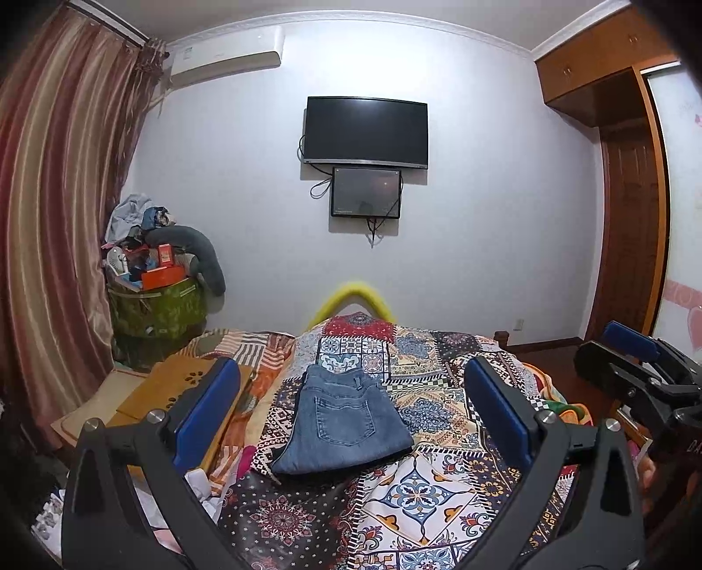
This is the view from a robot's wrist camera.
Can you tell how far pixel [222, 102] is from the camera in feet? about 4.5 feet
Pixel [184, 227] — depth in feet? about 4.5 feet
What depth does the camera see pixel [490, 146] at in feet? about 4.9 feet
